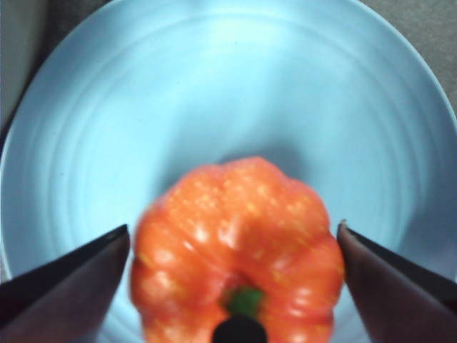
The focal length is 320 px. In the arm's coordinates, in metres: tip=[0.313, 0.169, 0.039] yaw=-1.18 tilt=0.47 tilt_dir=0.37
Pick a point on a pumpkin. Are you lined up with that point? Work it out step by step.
Pumpkin: at (240, 214)
Spot straight below the gripper: (233, 232)
Error right in the image ~ 0.002 m
Error up in the image ~ 0.009 m
Image right, in the arm's axes = (cos(yaw), sin(yaw)) = (cos(-1.18), sin(-1.18)) = (0.381, -0.925)
Image up, in the arm's axes = (-sin(yaw), cos(yaw)) = (0.925, 0.381)
Move = error right * image right + error up * image up = 0.002 * (0.381, -0.925) + 0.009 * (0.925, 0.381) = (0.009, 0.002) m
Target = tip + move = (0.313, 0.169) + (0.009, 0.002) = (0.322, 0.171) m
Length of the move = sqrt(0.009**2 + 0.002**2) = 0.009 m
Lined up (within 0.02 m)? 0.009 < 0.02, so yes
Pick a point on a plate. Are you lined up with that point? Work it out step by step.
Plate: at (213, 86)
Spot straight below the gripper: (233, 232)
Error right in the image ~ -0.011 m
Error up in the image ~ 0.071 m
Image right, in the arm's axes = (cos(yaw), sin(yaw)) = (cos(-1.18), sin(-1.18)) = (0.381, -0.925)
Image up, in the arm's axes = (-sin(yaw), cos(yaw)) = (0.925, 0.381)
Move = error right * image right + error up * image up = -0.011 * (0.381, -0.925) + 0.071 * (0.925, 0.381) = (0.061, 0.037) m
Target = tip + move = (0.313, 0.169) + (0.061, 0.037) = (0.374, 0.206) m
Length of the move = sqrt(0.061**2 + 0.037**2) = 0.071 m
Lined up (within 0.02 m)? 0.071 >= 0.02, so no
